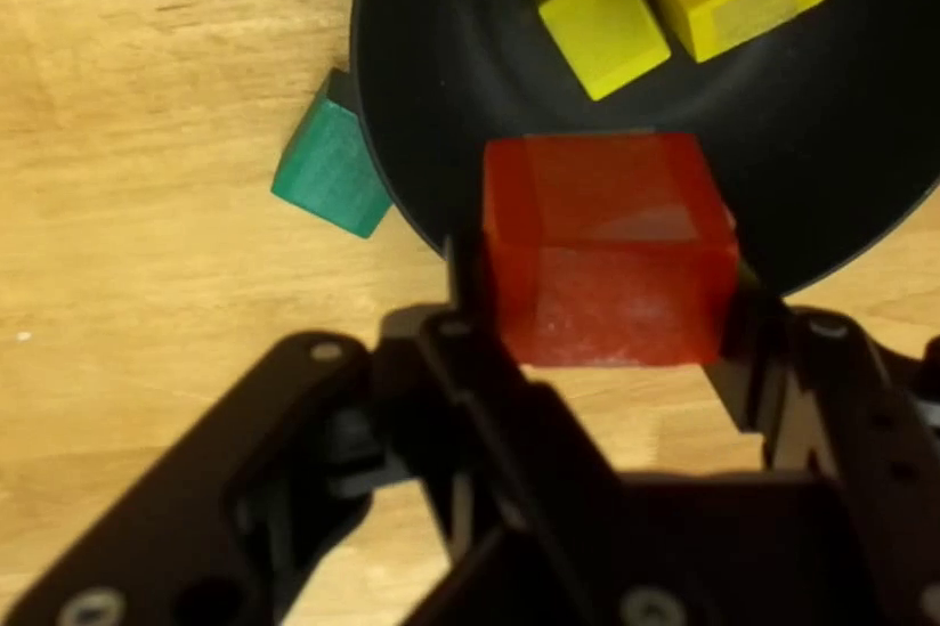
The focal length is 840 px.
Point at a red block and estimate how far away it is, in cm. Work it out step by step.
Position in the image: (617, 250)
Edges: (486, 249), (738, 249)
Size in pixels = 738 - 486 = 252 px
True size ≈ 4.2 cm
Depth = focal length × true size / size in pixels = 840 × 4.2 / 252 = 14.0 cm
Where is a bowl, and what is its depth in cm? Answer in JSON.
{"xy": [915, 78], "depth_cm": 24.0}
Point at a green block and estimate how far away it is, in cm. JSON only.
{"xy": [334, 159], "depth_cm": 26.8}
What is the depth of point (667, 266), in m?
0.141
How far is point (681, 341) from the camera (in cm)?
14.8
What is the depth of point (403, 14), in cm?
23.6
